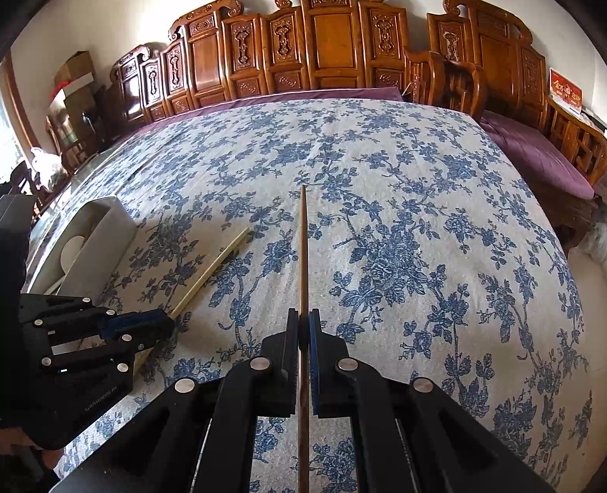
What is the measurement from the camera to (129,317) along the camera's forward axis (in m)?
0.136

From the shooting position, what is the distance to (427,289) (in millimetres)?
160

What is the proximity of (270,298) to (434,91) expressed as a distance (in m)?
0.623

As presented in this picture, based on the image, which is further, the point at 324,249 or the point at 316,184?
the point at 316,184

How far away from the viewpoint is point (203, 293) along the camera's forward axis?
0.184m

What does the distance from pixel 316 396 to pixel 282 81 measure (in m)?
1.265

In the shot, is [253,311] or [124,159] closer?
[253,311]

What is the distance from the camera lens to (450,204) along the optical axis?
214 mm

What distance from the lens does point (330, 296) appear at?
0.169 m

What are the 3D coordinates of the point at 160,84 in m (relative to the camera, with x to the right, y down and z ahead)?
(-0.914, -1.059, 1.077)

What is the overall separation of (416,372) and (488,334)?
65mm

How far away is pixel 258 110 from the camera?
0.485 metres

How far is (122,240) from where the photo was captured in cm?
23.1

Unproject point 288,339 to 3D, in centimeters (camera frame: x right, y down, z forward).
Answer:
(-0.6, 3.8, 9.4)

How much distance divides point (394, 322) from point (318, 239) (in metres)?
0.093

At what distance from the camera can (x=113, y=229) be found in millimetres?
214

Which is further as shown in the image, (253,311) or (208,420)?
(253,311)

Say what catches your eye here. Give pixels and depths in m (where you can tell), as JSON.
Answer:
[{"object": "table", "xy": [421, 228], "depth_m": 0.198}, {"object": "dark brown chopstick", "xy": [303, 248]}]
